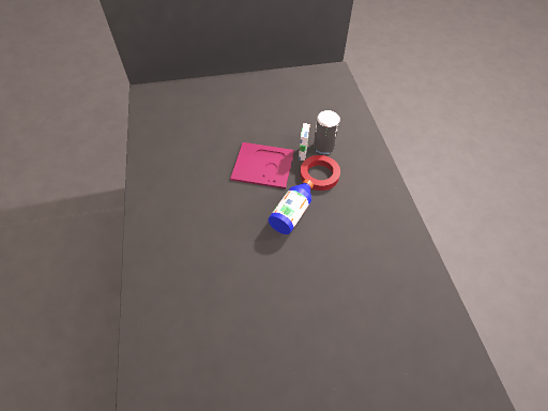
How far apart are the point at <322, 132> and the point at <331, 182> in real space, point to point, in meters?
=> 0.148
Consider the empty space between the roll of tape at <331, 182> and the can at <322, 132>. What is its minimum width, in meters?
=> 0.024
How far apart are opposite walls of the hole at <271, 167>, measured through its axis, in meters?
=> 0.036
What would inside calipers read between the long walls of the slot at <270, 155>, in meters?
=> 0.037
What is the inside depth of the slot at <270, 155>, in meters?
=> 0.005
